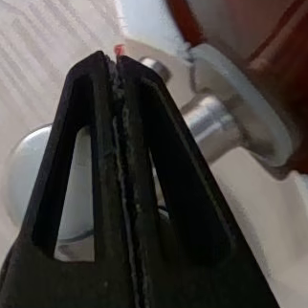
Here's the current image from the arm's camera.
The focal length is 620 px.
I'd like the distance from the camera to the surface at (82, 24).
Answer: 413mm
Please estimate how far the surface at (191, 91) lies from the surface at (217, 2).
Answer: 22mm
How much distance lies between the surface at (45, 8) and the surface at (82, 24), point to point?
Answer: 31mm
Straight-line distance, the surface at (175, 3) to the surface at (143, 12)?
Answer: 8mm
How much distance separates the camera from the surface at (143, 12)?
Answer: 149mm
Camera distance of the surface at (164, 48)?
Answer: 142mm
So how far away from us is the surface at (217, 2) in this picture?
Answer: 129mm
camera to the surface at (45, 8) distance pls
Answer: 419mm
